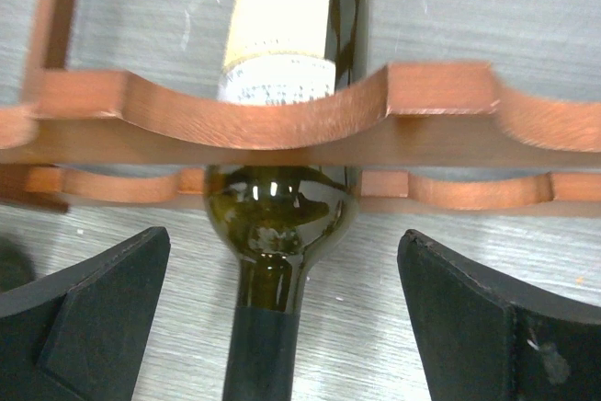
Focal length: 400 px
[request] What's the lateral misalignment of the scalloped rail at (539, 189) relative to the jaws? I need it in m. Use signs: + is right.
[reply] 0.131
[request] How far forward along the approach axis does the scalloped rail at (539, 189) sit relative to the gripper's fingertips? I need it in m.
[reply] 0.046
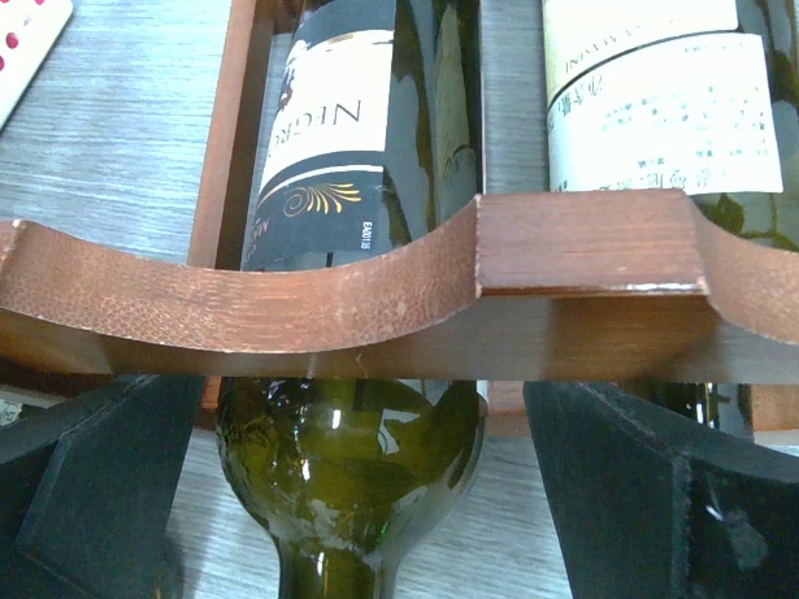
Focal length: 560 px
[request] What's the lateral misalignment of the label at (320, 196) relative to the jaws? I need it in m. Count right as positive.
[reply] -0.010
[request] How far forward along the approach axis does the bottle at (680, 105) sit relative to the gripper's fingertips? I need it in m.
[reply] 0.054
